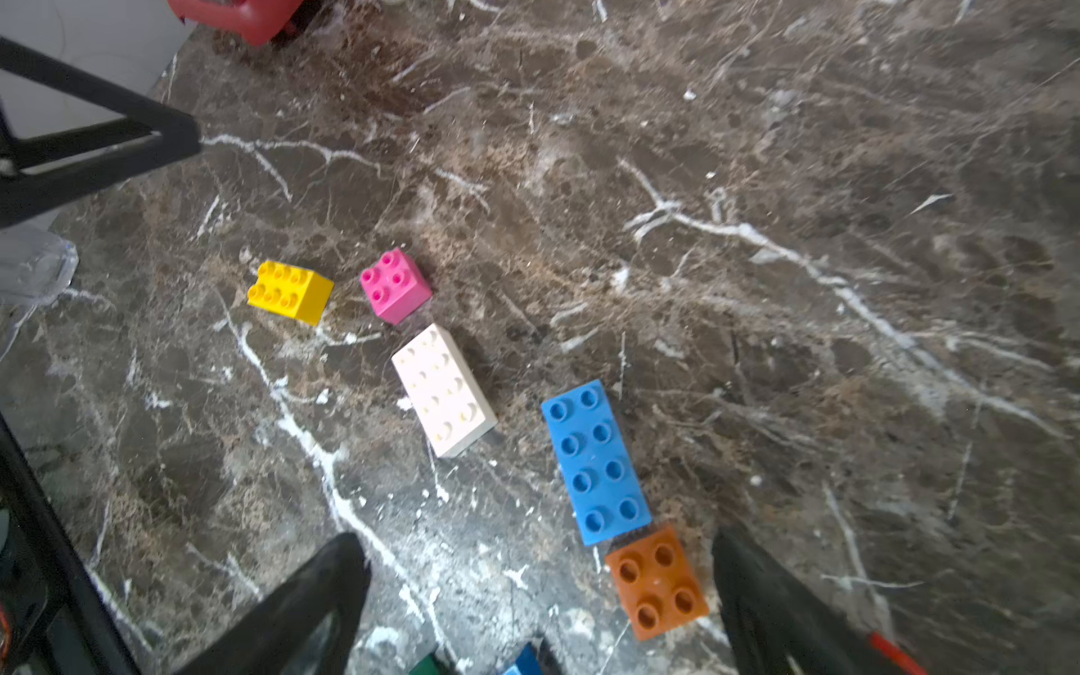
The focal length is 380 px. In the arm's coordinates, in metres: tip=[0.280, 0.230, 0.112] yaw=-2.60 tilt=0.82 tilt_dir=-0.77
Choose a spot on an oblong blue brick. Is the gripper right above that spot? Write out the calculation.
Oblong blue brick: pixel (595, 462)
Where the gripper would land: (589, 518)
Offset right in the image ~ 0.004 m
Offset up in the image ~ 0.023 m
Image right, in the arm's axes = (cos(yaw), sin(yaw)) = (cos(-2.60), sin(-2.60)) = (-0.857, -0.516)
Image up, in the arm's axes = (-sin(yaw), cos(yaw)) = (0.516, -0.857)
Move = offset right * image right + offset up * image up = 0.004 * (-0.857, -0.516) + 0.023 * (0.516, -0.857) = (0.008, -0.022) m
Goal = tip + move = (0.280, 0.230) + (0.008, -0.022) = (0.288, 0.208) m
Distance to move = sqrt(0.008**2 + (-0.022)**2) = 0.023 m
Lined up (within 0.02 m)? 0.023 >= 0.02, so no
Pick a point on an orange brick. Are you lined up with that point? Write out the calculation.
Orange brick: pixel (656, 583)
Where the gripper would land: (589, 518)
Offset right in the image ~ 0.027 m
Offset up in the image ~ -0.022 m
Image right, in the arm's axes = (cos(yaw), sin(yaw)) = (cos(-2.60), sin(-2.60)) = (-0.857, -0.516)
Image up, in the arm's axes = (-sin(yaw), cos(yaw)) = (0.516, -0.857)
Move = offset right * image right + offset up * image up = 0.027 * (-0.857, -0.516) + (-0.022) * (0.516, -0.857) = (-0.034, 0.005) m
Goal = tip + move = (0.280, 0.230) + (-0.034, 0.005) = (0.246, 0.235) m
Distance to move = sqrt((-0.034)**2 + 0.005**2) = 0.034 m
Lined up (within 0.02 m)? 0.034 >= 0.02, so no
